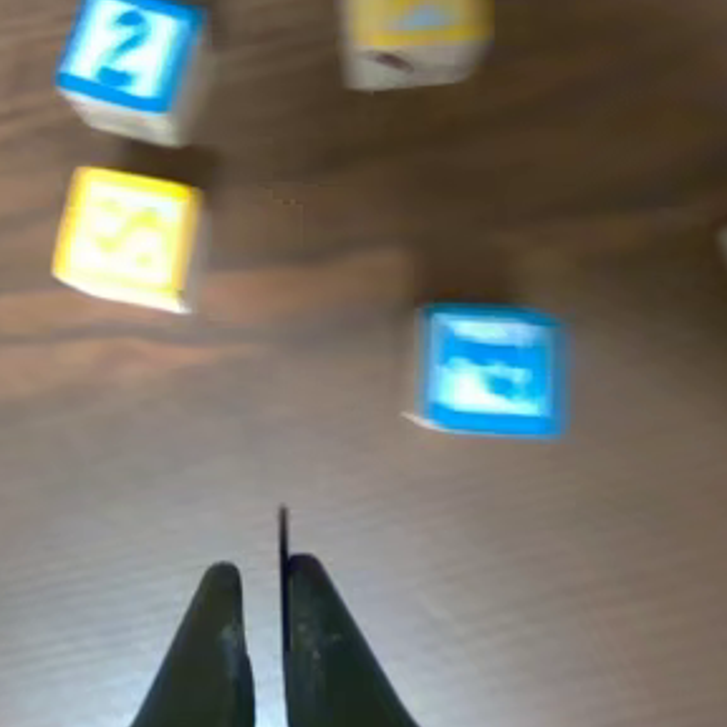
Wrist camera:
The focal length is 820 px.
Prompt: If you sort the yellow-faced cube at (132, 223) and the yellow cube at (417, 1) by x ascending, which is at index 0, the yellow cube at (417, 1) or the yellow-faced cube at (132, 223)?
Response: the yellow-faced cube

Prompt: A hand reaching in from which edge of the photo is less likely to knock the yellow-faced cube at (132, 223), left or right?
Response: right

